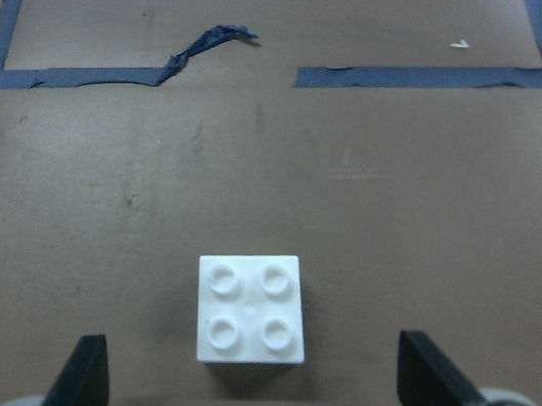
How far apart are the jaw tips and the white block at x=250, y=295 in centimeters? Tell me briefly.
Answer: Distance from the claw tips to the white block at x=250, y=295 is estimated at 2.2 cm.
